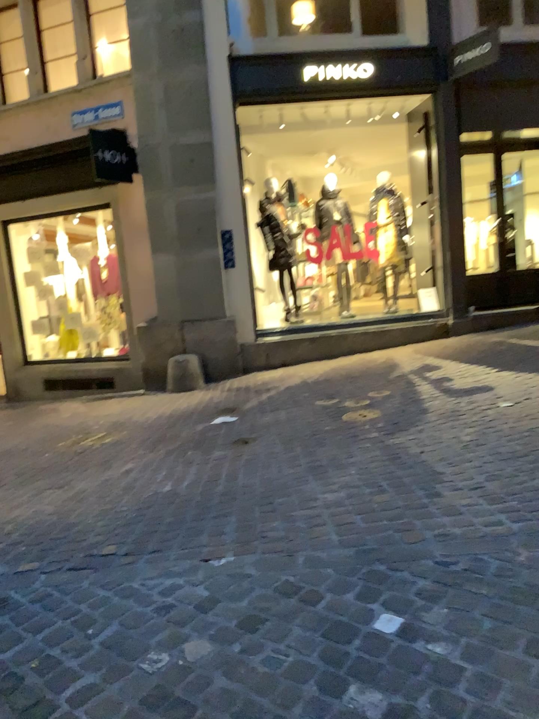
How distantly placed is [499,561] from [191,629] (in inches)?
43.3

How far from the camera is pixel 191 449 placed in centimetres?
430

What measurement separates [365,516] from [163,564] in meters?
0.89

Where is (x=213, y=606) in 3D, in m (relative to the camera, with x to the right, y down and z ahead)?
(-0.19, 0.89, 2.09)

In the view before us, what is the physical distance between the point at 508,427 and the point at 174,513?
6.78 ft

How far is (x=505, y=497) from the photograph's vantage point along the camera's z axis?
2.63 metres

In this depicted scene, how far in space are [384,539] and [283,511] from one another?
1.97 feet

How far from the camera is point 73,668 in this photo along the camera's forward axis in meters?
1.87

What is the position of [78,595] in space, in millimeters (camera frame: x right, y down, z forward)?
(-724, 931, 2277)

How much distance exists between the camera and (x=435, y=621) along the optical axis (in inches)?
72.4

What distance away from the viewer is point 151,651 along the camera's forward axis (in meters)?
1.89

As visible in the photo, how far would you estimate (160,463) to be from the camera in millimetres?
4023

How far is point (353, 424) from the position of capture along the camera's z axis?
14.0ft

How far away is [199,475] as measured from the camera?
11.9 ft

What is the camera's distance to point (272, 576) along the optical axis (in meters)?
2.24

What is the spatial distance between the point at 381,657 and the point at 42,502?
2.40m

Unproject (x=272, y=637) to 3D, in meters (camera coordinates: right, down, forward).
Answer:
(0.01, 0.90, 1.88)
